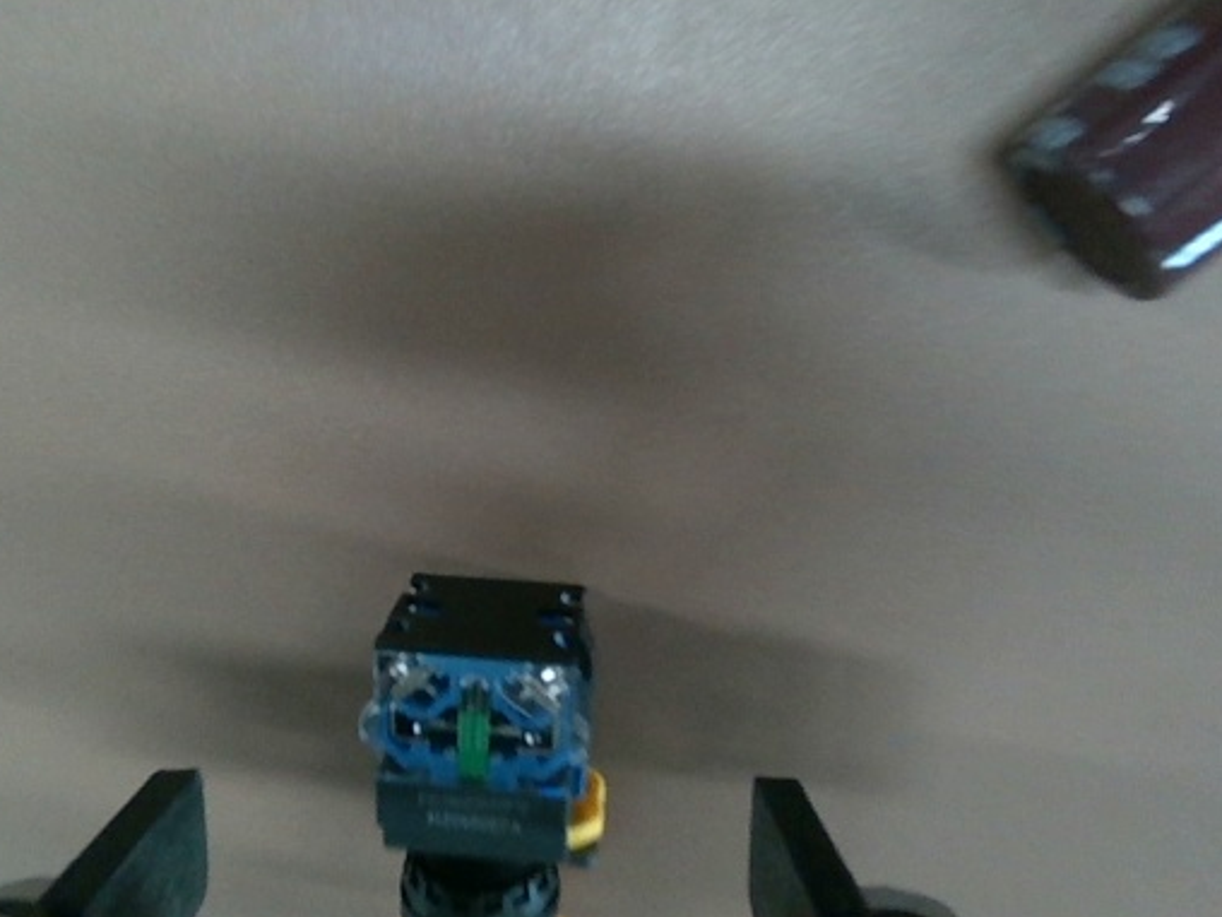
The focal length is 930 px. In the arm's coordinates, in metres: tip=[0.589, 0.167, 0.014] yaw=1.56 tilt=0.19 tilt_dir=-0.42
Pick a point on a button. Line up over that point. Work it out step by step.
Button: pixel (477, 781)
Spot straight below the gripper: (486, 797)
Gap right in the picture ≈ 0.000 m
Gap up in the picture ≈ 0.011 m
Picture right, in the arm's axes = (cos(yaw), sin(yaw)) = (cos(1.56), sin(1.56)) = (0.011, 1.000)
Picture up, in the arm's axes = (-sin(yaw), cos(yaw)) = (-1.000, 0.011)
Move = gap right × picture right + gap up × picture up = 0.000 × (0.011, 1.000) + 0.011 × (-1.000, 0.011) = (-0.011, 0.000) m
Goal = tip + move = (0.589, 0.167) + (-0.011, 0.000) = (0.578, 0.167) m
Distance to move = √((-0.011)² + 0.000²) = 0.011 m
Lined up already (within 0.02 m)? 0.011 < 0.02, so yes
